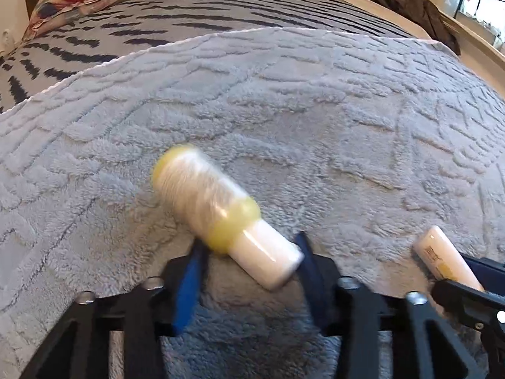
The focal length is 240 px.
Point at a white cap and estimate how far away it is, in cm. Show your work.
Pixel: (260, 249)
Opposite edges: (249, 274), (281, 235)
Apparent size = √((281 − 249)² + (274 − 235)²) = 50 px
Actual size ≈ 2.2 cm
Distance from the camera = focal length × actual size / apparent size = 240 × 2.2 / 50 = 10.6 cm
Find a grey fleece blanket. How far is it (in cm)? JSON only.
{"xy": [359, 142], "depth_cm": 16.3}
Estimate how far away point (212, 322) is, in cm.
9.4
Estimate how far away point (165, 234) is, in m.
0.119
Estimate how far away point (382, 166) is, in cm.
15.0
